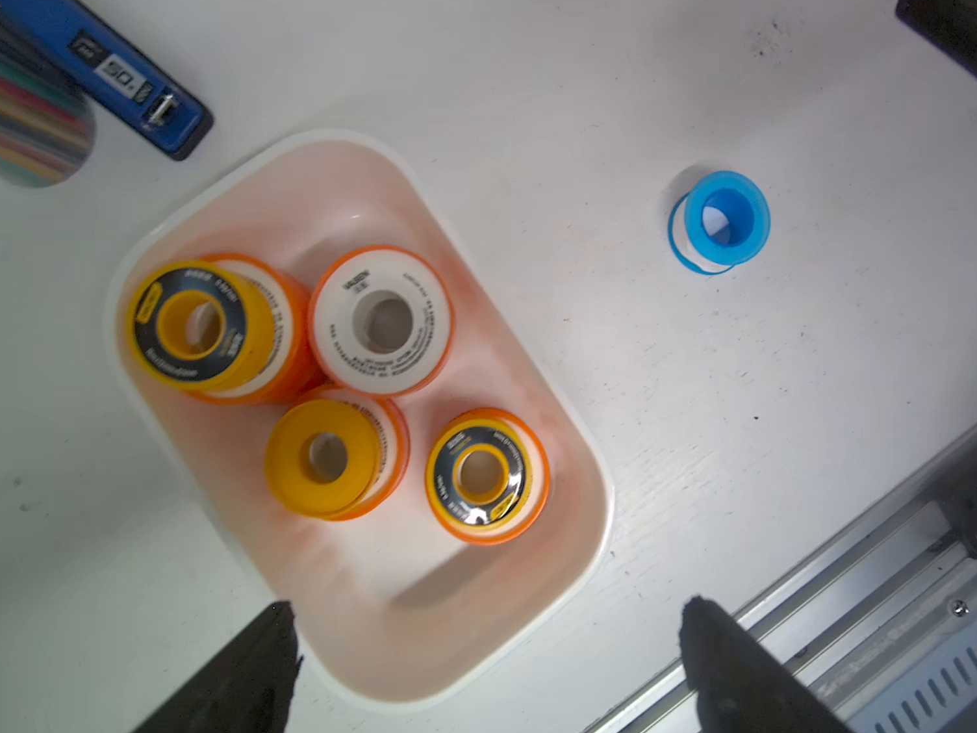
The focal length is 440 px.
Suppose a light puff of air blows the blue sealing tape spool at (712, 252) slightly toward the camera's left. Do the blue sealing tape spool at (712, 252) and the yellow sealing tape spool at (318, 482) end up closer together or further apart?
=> Closer together.
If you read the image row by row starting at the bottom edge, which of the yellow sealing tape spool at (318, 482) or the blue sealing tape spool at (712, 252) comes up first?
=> The yellow sealing tape spool.
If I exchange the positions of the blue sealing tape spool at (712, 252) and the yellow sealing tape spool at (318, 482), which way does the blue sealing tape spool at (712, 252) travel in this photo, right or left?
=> Left.
